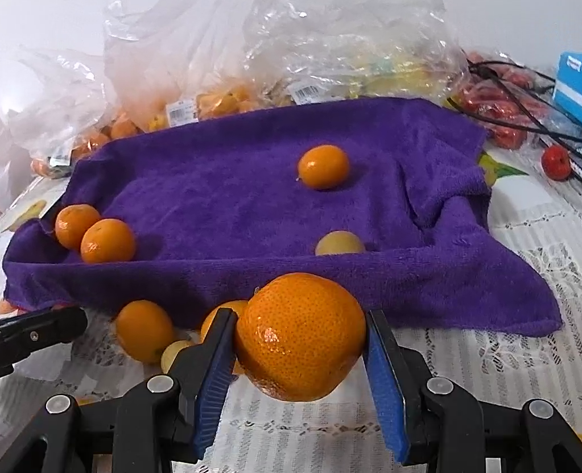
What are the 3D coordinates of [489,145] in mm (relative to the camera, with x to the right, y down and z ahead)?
(170, -78, 258)

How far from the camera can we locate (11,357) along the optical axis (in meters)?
0.116

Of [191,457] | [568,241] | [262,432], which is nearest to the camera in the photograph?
[191,457]

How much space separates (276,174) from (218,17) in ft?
0.590

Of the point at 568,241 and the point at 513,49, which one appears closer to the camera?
the point at 568,241

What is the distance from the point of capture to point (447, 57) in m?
0.236

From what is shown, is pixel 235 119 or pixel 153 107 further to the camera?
pixel 153 107

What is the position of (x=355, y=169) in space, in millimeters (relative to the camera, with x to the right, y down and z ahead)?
(49, -52, 264)

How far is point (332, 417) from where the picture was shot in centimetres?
13.2

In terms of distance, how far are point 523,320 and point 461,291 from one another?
38mm

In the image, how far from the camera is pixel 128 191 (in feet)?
1.057

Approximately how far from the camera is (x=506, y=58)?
0.321 meters

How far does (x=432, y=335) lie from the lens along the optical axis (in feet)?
0.493

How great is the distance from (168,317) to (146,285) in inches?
0.83

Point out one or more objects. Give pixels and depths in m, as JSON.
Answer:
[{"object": "plastic bags", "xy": [339, 29], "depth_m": 0.265}, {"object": "big orange", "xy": [301, 343], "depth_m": 0.096}]

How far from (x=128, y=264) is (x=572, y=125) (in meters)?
0.358

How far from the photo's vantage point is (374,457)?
0.115 m

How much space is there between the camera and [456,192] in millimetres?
166
